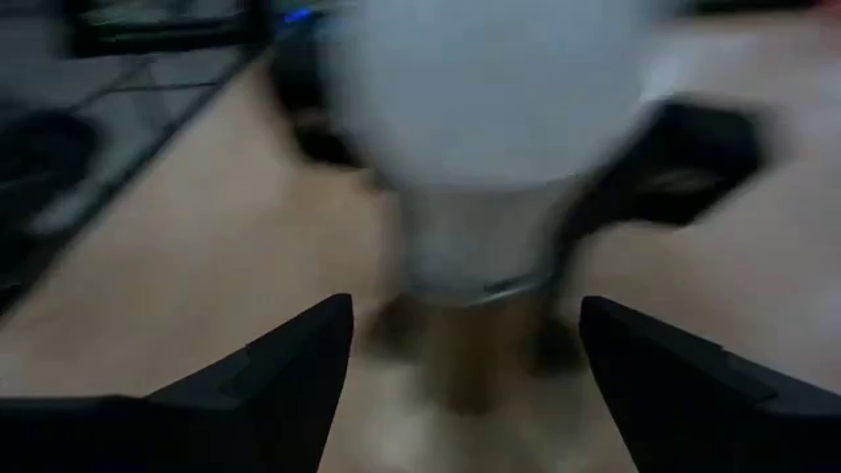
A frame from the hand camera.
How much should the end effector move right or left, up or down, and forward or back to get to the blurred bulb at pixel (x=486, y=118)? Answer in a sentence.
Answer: The blurred bulb at pixel (x=486, y=118) is 0.0 centimetres to the right, 4.9 centimetres up and 2.3 centimetres back.
